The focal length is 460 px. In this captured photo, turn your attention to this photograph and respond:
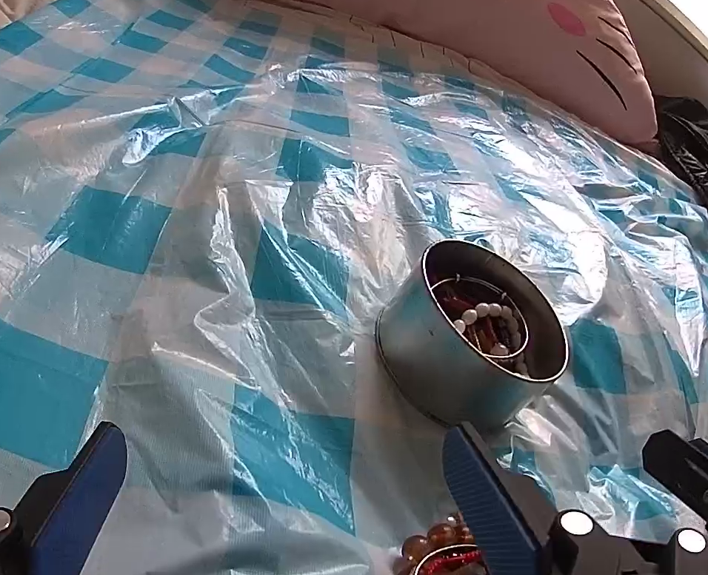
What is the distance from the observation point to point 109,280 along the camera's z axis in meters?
0.194

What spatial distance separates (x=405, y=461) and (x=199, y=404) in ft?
0.307

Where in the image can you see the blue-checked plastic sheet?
(49, 240)

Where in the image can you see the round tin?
[471,336]

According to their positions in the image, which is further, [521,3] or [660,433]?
[521,3]

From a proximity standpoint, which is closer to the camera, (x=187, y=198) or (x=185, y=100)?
(x=187, y=198)

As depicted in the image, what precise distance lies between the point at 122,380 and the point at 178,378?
2.4 centimetres

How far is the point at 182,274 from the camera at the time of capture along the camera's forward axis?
8.28 inches

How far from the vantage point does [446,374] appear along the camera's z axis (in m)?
0.206

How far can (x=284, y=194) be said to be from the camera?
28.1cm

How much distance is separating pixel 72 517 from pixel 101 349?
0.365 ft

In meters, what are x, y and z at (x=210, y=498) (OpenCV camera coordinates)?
(-0.043, 0.066, 0.127)

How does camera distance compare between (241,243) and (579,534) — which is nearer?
(579,534)

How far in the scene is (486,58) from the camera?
797 millimetres

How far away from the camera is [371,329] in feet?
0.786

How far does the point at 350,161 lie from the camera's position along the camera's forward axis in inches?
13.58

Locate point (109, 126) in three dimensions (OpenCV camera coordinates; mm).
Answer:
(-159, -110, 260)

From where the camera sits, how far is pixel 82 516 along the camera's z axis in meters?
0.074

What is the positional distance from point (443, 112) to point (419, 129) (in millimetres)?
112
